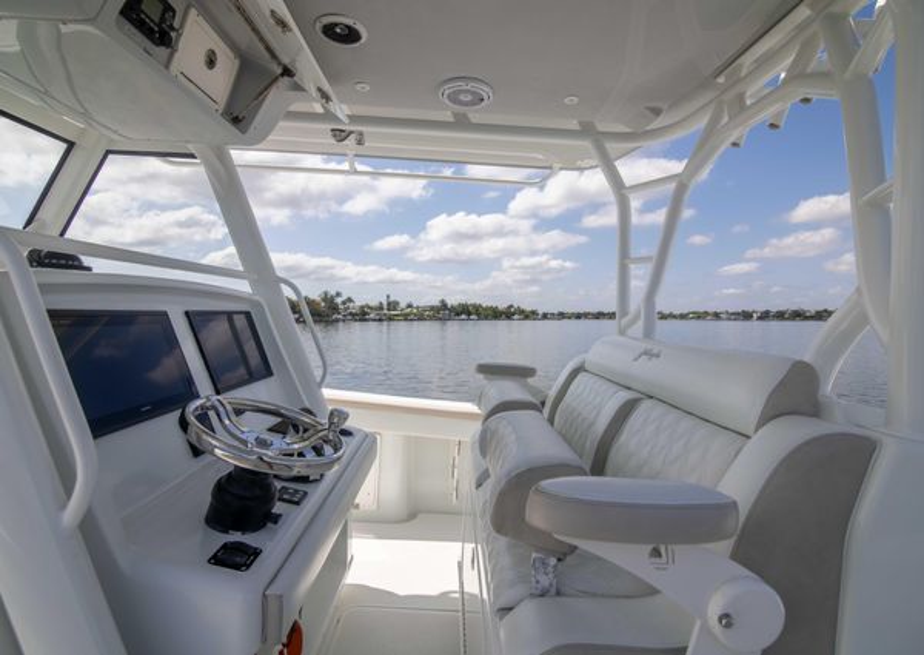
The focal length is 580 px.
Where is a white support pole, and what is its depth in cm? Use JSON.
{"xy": [863, 168], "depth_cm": 115.9}
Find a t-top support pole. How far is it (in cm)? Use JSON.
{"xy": [257, 262], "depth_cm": 191.4}
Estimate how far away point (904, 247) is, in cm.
96.7
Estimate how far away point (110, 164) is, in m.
2.354
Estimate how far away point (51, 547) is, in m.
0.851
